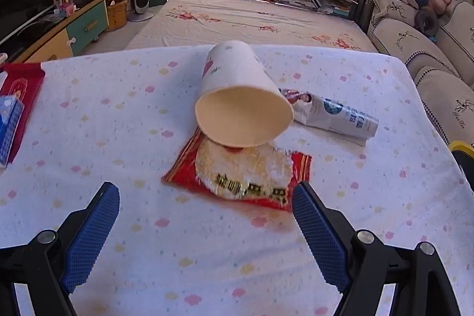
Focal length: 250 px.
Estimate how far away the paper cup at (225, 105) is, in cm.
19.2
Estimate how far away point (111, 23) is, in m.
1.881
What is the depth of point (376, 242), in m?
0.062
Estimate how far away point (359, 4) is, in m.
1.853
